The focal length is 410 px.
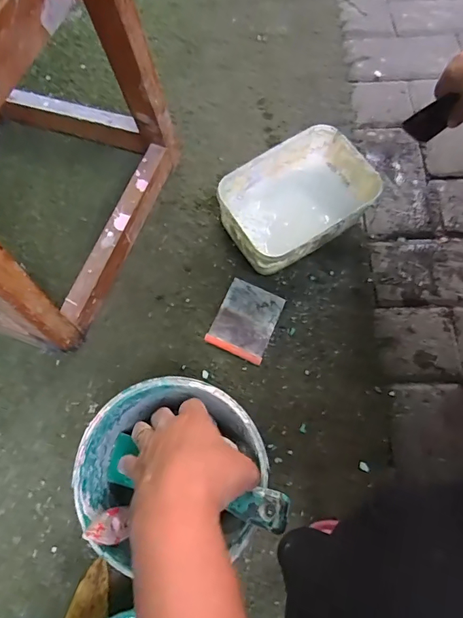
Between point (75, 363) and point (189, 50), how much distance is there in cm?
62.1

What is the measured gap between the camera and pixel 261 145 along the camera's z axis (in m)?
0.693

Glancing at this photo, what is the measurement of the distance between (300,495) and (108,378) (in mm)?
285

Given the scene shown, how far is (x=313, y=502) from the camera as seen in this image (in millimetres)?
520

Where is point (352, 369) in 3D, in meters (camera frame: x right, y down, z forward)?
(0.158, 0.082, 0.573)

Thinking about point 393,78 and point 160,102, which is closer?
point 160,102

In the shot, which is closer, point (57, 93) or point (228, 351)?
point (228, 351)

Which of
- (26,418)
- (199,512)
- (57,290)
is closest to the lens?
(199,512)

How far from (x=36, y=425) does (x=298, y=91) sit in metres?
0.683

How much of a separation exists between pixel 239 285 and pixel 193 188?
18.0cm

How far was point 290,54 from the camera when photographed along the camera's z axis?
2.523 feet

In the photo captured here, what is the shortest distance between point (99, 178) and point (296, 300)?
0.368 meters

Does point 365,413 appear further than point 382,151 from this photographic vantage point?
No

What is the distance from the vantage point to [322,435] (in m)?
0.537

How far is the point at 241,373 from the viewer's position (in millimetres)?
554

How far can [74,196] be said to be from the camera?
2.108ft

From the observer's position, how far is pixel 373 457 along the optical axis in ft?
1.765

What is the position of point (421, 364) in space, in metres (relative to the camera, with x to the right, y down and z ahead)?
(0.252, 0.075, 0.584)

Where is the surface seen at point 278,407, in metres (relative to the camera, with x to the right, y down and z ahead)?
(0.057, 0.128, 0.544)

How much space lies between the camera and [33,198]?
64.2cm

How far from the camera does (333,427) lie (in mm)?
543

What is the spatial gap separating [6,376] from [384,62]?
82.7cm

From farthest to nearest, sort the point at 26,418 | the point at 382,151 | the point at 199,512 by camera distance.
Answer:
the point at 382,151, the point at 26,418, the point at 199,512
